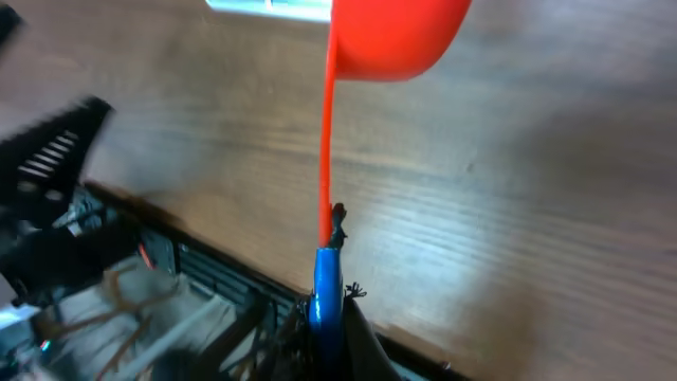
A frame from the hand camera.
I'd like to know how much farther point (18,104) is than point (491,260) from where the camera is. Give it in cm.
32.7 cm

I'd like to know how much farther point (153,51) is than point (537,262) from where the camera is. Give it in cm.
12.6 cm

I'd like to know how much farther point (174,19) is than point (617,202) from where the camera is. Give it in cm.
13.3 cm

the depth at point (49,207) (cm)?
21.2 cm

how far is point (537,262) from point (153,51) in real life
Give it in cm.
44.6 cm

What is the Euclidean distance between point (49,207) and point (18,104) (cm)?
58.4 cm

